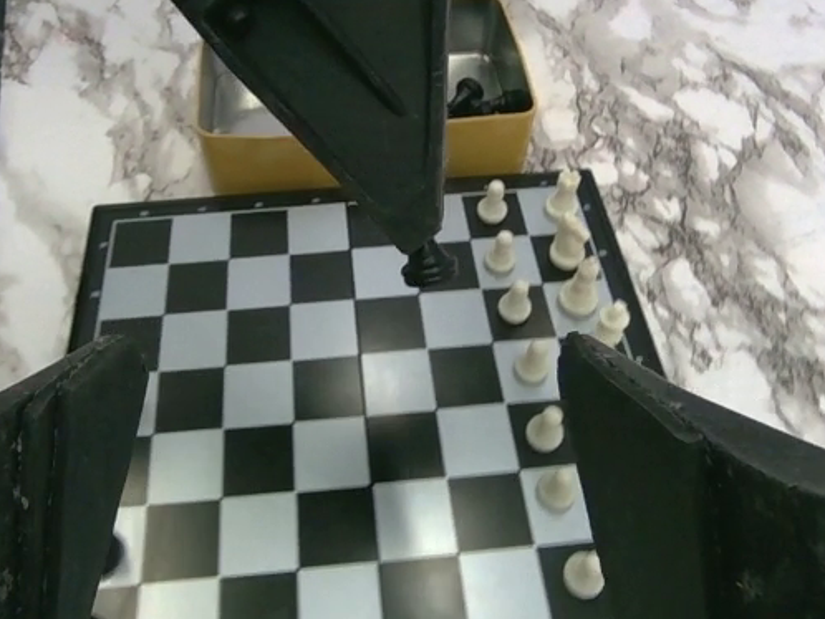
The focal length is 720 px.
How far in front of the tool tip does the board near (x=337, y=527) sit along the gripper's pointing direction, ignoring sideways offset?
2.4 cm

How far sideways must you move the gripper to be aligned with the board?
1.0 cm to the left

